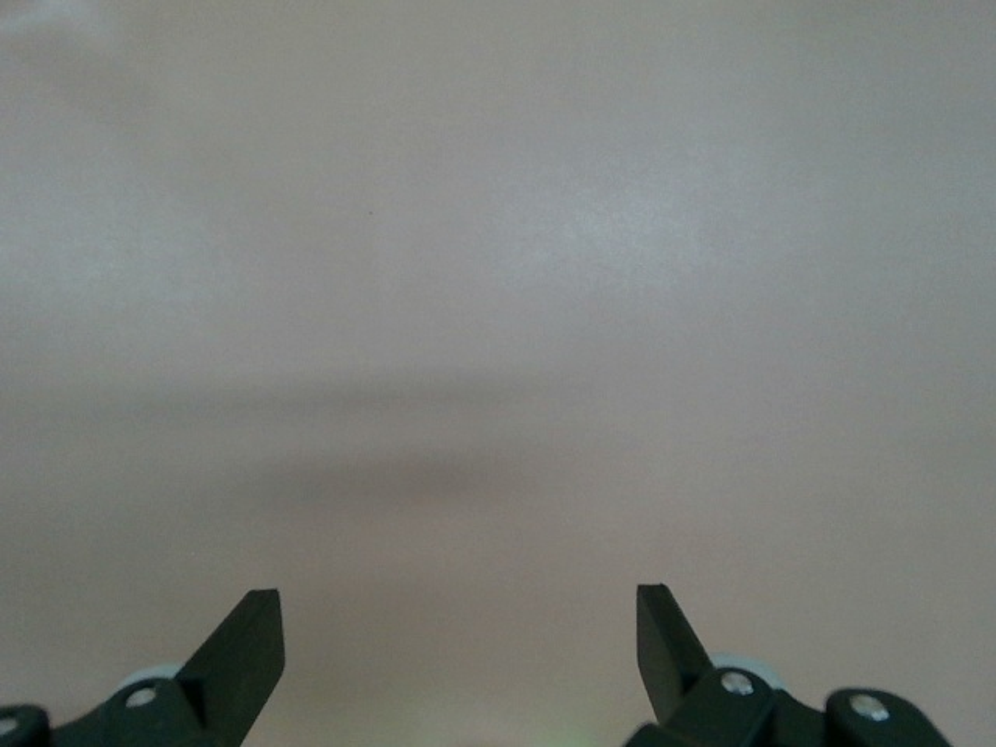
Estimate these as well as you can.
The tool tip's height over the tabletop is 0.482 m.
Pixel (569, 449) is 0.000 m above the tabletop.
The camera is 0.636 m above the tabletop.
